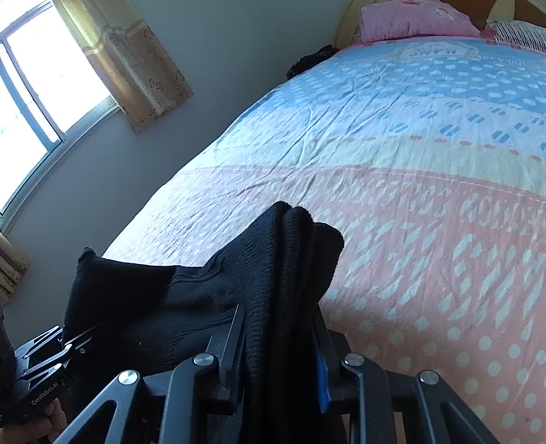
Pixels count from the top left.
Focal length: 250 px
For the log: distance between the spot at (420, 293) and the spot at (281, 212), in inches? 4.7
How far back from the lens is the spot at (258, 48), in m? 1.549
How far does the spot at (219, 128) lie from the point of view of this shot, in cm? 145.6
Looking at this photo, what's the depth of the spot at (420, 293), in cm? 15.3
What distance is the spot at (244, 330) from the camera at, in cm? 9.2
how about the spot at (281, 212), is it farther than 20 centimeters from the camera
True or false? false
